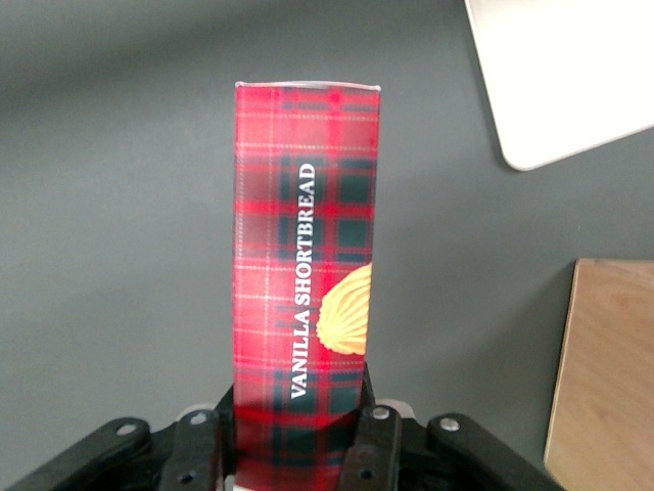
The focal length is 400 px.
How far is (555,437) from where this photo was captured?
2.017ft

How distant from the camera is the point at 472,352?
0.614 metres

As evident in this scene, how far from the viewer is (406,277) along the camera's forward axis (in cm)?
58.5

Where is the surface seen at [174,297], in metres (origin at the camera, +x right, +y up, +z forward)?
(-0.228, -0.068, 0.579)

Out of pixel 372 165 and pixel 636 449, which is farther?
pixel 636 449

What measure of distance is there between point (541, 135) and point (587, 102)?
0.073 metres

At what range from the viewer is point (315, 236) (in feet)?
0.358

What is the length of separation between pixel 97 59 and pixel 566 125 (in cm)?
62.8

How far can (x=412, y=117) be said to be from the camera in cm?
53.5

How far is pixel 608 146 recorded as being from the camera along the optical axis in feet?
1.806

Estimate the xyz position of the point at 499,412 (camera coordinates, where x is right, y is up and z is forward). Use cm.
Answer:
(27.4, -26.2, 63.8)

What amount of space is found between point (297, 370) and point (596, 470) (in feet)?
1.972

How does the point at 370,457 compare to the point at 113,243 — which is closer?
the point at 370,457

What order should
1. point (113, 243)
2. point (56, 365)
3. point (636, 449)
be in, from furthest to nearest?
point (56, 365) → point (113, 243) → point (636, 449)

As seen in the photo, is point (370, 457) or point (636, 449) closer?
point (370, 457)

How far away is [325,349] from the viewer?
114 millimetres

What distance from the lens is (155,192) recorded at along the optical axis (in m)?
0.545

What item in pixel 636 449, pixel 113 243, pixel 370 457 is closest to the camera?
pixel 370 457

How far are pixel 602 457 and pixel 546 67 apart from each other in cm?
51.7

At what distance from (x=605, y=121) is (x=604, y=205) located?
117 mm

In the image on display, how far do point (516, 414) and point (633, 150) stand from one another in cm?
43.3

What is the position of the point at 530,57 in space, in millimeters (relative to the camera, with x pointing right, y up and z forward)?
(266, 255, 520)

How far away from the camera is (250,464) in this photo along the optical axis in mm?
119
